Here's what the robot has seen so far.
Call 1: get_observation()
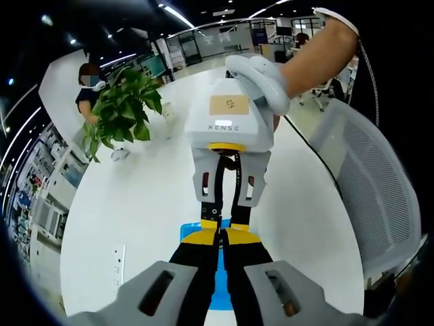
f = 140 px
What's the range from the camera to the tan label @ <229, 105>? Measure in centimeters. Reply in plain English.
The tan label @ <229, 105> sits 8.6 cm from the camera.
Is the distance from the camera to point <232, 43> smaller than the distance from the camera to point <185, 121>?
No
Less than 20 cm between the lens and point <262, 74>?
Yes
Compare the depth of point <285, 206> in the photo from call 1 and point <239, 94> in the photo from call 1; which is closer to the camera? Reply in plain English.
In the comparison between point <285, 206> in the photo from call 1 and point <239, 94> in the photo from call 1, the closer to the camera is point <239, 94> in the photo from call 1.
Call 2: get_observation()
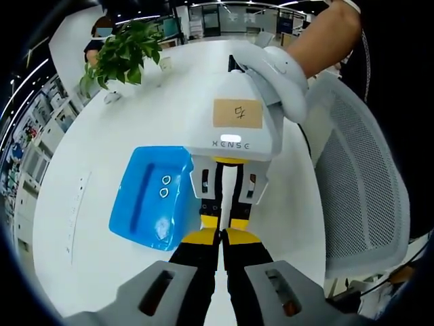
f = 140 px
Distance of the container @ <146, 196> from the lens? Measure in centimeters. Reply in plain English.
From the viewpoint of this photo, the container @ <146, 196> is 24.3 cm away.
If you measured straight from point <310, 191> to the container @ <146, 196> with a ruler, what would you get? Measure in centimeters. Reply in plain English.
Measured in 3D, the distance from point <310, 191> to the container @ <146, 196> is 31.3 cm.
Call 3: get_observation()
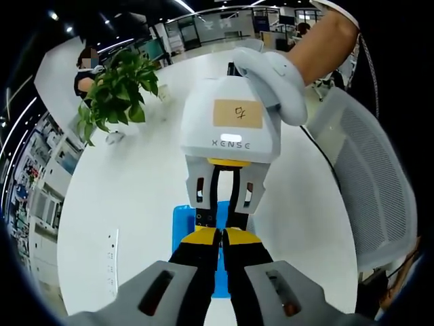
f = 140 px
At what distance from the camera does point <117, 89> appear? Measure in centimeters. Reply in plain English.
The z-distance from the camera to point <117, 89> is 30.5 cm.
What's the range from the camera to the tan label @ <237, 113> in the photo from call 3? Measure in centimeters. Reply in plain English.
The tan label @ <237, 113> in the photo from call 3 has a depth from the camera of 7.2 cm.
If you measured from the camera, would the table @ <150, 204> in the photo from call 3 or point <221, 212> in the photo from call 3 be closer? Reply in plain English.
Weighing the table @ <150, 204> in the photo from call 3 against point <221, 212> in the photo from call 3 for camera distance, the nearer is point <221, 212> in the photo from call 3.
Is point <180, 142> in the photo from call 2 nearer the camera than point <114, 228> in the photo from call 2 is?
No
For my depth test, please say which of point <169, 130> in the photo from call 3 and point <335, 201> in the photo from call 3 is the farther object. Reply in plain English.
Out of point <169, 130> in the photo from call 3 and point <335, 201> in the photo from call 3, the one further from the camera is point <169, 130> in the photo from call 3.
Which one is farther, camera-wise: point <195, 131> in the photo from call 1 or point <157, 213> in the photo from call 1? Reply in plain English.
Between point <195, 131> in the photo from call 1 and point <157, 213> in the photo from call 1, the object deeper in the scene is point <157, 213> in the photo from call 1.
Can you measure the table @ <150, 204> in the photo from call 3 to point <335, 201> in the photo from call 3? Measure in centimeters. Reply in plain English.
Measured in 3D, the distance from the table @ <150, 204> in the photo from call 3 to point <335, 201> in the photo from call 3 is 44.2 cm.
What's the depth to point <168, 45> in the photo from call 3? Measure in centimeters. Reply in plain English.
Seen from the camera, point <168, 45> in the photo from call 3 lies at a depth of 379.8 cm.
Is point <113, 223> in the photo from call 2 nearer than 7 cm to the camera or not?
No
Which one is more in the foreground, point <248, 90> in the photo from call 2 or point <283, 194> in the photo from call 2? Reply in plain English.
Of point <248, 90> in the photo from call 2 and point <283, 194> in the photo from call 2, the camera is closer to point <248, 90> in the photo from call 2.
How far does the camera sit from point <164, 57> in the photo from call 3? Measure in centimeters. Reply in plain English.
From the lens, point <164, 57> in the photo from call 3 is about 124.1 cm away.
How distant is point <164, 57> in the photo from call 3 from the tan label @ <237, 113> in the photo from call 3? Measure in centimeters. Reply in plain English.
The tan label @ <237, 113> in the photo from call 3 and point <164, 57> in the photo from call 3 are 179.9 cm apart.
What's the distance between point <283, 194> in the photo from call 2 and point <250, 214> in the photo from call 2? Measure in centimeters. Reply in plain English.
The actual distance between point <283, 194> in the photo from call 2 and point <250, 214> in the photo from call 2 is close to 6.9 cm.
